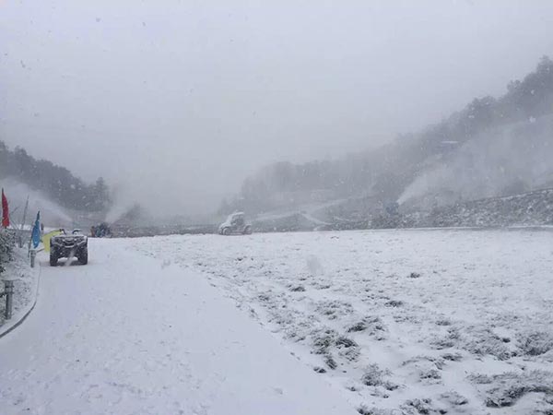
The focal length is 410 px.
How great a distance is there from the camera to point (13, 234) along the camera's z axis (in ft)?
62.1

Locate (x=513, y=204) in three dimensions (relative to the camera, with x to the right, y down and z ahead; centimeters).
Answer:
(1453, -20, 2492)

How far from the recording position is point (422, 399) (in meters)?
4.62

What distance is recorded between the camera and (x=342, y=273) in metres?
12.0

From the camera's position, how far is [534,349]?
5.56 m

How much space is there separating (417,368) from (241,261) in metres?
11.3

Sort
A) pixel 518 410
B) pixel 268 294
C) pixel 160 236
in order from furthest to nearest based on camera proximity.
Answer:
pixel 160 236
pixel 268 294
pixel 518 410

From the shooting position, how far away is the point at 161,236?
3434cm

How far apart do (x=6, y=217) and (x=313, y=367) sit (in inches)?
628

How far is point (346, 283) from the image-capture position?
1057 centimetres

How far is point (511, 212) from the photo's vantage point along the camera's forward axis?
24.1m

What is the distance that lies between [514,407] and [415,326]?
2.62 metres

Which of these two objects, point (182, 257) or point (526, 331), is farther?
point (182, 257)

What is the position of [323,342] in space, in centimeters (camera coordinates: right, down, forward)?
(78, 222, 669)

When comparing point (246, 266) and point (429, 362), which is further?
point (246, 266)

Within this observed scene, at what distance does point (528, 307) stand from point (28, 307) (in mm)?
10081

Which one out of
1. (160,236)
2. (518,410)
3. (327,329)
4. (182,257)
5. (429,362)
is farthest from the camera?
(160,236)

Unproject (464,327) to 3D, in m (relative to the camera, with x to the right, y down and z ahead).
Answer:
(3.00, 1.92, 6.48)

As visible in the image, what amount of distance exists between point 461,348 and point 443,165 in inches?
2000

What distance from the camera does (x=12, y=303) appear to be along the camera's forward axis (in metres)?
8.47

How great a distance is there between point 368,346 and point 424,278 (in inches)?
184

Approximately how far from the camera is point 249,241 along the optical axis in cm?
2445

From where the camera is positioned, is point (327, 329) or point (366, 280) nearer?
point (327, 329)
